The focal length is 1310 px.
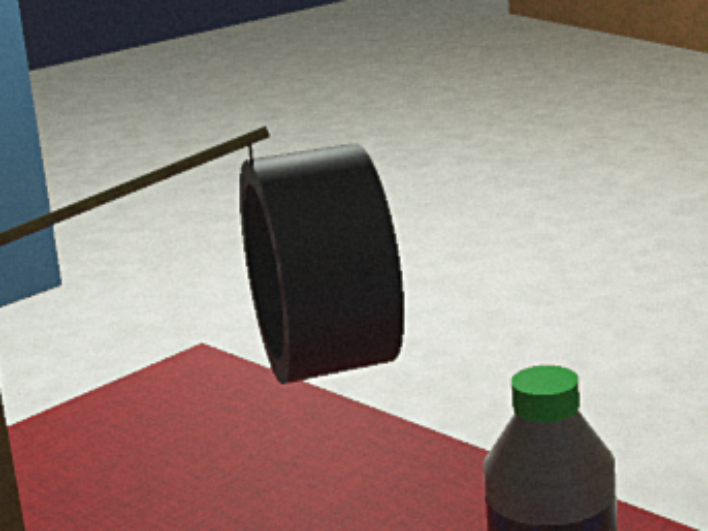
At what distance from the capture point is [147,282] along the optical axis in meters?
2.897

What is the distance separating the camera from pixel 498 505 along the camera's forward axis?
58.1 cm

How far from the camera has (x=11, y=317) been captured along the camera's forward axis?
109.35 inches

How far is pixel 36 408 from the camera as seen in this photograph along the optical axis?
2358 millimetres

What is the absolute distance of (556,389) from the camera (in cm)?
56.7

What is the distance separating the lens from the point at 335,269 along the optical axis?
52.1cm

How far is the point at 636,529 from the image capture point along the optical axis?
27.67 inches
